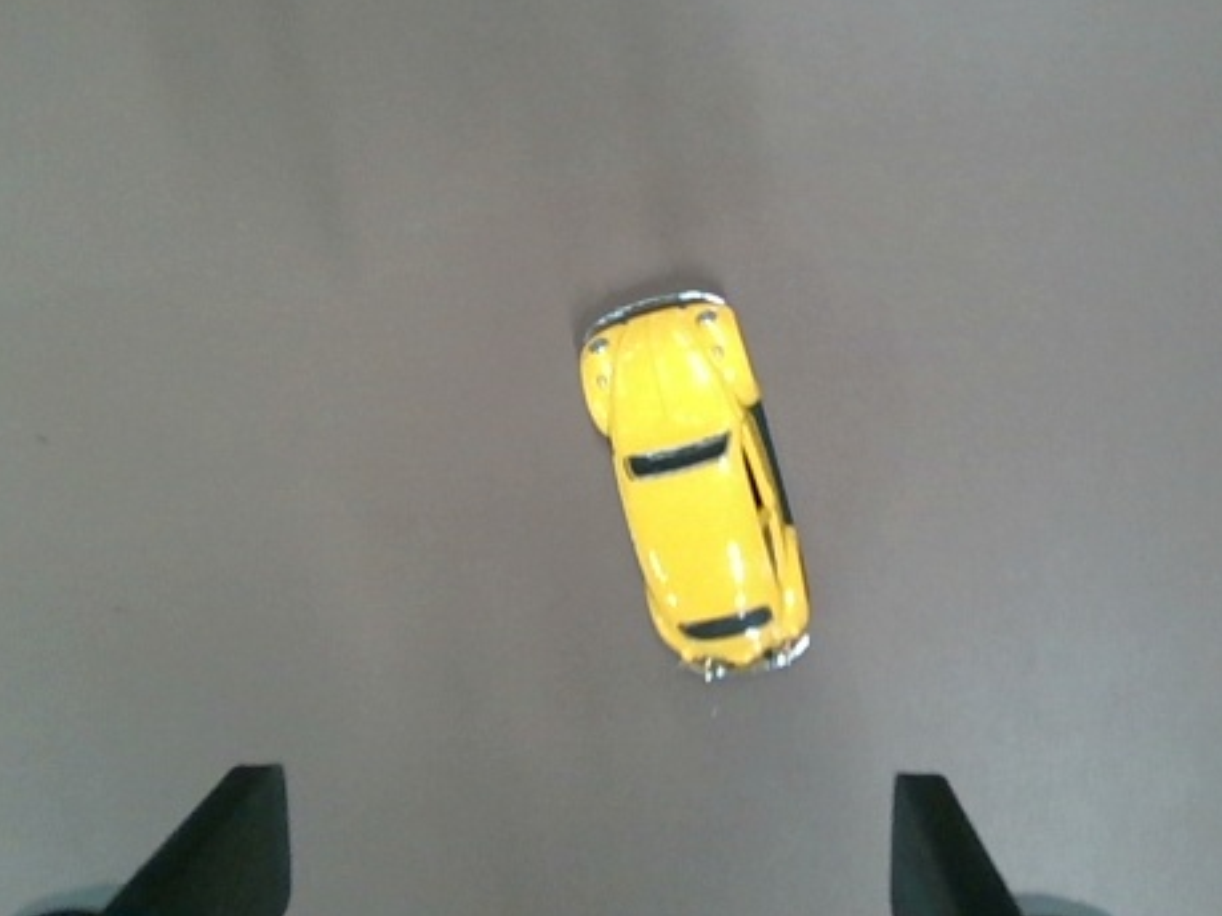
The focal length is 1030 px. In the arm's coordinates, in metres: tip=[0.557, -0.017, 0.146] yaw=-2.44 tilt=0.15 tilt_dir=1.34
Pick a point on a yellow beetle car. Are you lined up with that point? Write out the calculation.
Yellow beetle car: at (669, 376)
Spot straight below the gripper: (673, 553)
Offset right in the picture ≈ -0.002 m
Offset up in the picture ≈ 0.047 m
Picture right, in the arm's axes = (cos(yaw), sin(yaw)) = (cos(-2.44), sin(-2.44)) = (-0.764, -0.645)
Picture up, in the arm's axes = (-sin(yaw), cos(yaw)) = (0.645, -0.764)
Move = offset right * picture right + offset up * picture up = -0.002 * (-0.764, -0.645) + 0.047 * (0.645, -0.764) = (0.032, -0.035) m
New position = tip + move = (0.557, -0.017) + (0.032, -0.035) = (0.589, -0.052) m
Length of the move = sqrt(0.032^2 + (-0.035)^2) = 0.047 m
Lined up (within 0.02 m)? 0.047 >= 0.02, so no
